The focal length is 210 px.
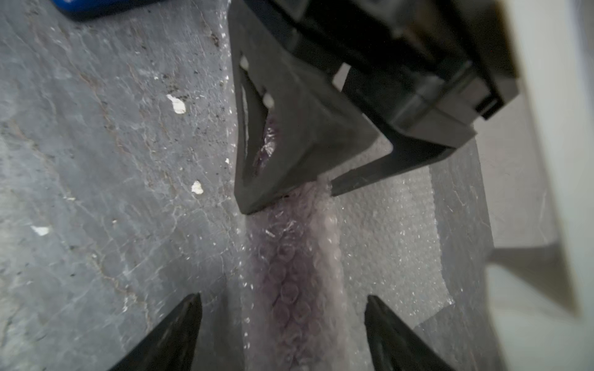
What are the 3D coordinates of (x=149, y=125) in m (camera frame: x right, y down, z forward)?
(-0.082, -0.034, 0.125)

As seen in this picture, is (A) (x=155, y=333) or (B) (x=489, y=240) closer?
(A) (x=155, y=333)

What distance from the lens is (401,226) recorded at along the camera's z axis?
0.245m

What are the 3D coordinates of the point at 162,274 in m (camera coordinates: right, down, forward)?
(-0.072, 0.048, 0.122)

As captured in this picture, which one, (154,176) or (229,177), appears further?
(229,177)

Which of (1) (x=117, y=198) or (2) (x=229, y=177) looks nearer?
(1) (x=117, y=198)

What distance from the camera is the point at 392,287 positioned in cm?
22.7

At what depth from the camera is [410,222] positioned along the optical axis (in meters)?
0.254

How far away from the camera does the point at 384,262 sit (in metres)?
0.223

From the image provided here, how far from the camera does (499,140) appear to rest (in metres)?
0.374

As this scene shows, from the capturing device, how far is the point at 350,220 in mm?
203

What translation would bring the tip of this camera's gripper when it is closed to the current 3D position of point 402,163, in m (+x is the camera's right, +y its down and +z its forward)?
(0.055, -0.061, 0.005)

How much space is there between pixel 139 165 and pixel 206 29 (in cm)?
10.1

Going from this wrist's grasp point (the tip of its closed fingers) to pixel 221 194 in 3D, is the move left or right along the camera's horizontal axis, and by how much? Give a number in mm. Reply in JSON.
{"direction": "left", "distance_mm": 45}

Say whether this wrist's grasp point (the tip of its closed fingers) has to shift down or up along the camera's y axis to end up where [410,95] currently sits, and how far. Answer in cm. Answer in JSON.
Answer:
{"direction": "up", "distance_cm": 7.2}

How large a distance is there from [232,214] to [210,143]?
47 mm

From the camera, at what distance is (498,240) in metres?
0.391

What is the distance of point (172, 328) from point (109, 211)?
3.03 inches

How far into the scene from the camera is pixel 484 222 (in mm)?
382

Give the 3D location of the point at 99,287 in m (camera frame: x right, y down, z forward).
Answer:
(-0.096, 0.049, 0.107)

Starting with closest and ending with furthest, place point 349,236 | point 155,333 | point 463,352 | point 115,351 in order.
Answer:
point 155,333 < point 115,351 < point 349,236 < point 463,352

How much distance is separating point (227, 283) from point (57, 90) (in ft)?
0.445

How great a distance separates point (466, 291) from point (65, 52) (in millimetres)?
491

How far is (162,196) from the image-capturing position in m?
0.125

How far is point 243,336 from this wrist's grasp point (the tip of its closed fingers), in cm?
7.1

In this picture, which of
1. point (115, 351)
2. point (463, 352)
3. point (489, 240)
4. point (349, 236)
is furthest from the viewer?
point (489, 240)

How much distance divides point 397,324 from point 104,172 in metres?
0.154
